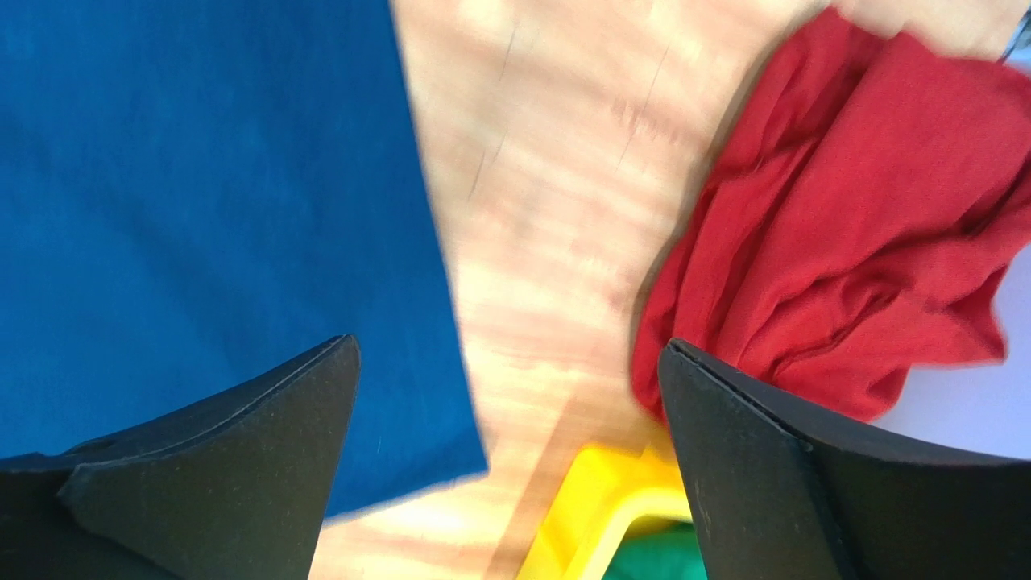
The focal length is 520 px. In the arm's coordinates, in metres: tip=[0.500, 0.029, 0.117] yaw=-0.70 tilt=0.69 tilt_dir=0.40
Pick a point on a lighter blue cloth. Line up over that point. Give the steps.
Lighter blue cloth: at (220, 238)
Going straight down, the gripper lands at: (435, 272)
Gap right in the picture ≈ -0.085 m
Gap up in the picture ≈ 0.021 m
Picture right, in the arm's axes = (cos(yaw), sin(yaw)) = (cos(-0.70), sin(-0.70)) = (0.765, -0.644)
Picture up, in the arm's axes = (-sin(yaw), cos(yaw)) = (0.644, 0.765)
Move = gap right · picture right + gap up · picture up = -0.085 · (0.765, -0.644) + 0.021 · (0.644, 0.765) = (-0.052, 0.071) m
Goal = tip + move = (0.500, 0.029) + (-0.052, 0.071) = (0.448, 0.100) m
Distance to move = √((-0.052)² + 0.071²) = 0.088 m
Lined up before the move (within 0.02 m)? 0.088 ≥ 0.02, so no
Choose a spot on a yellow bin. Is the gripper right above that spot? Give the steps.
Yellow bin: at (621, 500)
Going straight down, the gripper lands at: (435, 272)
Gap right in the picture ≈ 0.069 m
Gap up in the picture ≈ -0.101 m
Picture right, in the arm's axes = (cos(yaw), sin(yaw)) = (cos(-0.70), sin(-0.70)) = (0.765, -0.644)
Picture up, in the arm's axes = (-sin(yaw), cos(yaw)) = (0.644, 0.765)
Move = gap right · picture right + gap up · picture up = 0.069 · (0.765, -0.644) + (-0.101) · (0.644, 0.765) = (-0.012, -0.122) m
Goal = tip + move = (0.500, 0.029) + (-0.012, -0.122) = (0.488, -0.093) m
Distance to move = √((-0.012)² + (-0.122)²) = 0.123 m
Lined up (within 0.02 m)? 0.123 ≥ 0.02, so no
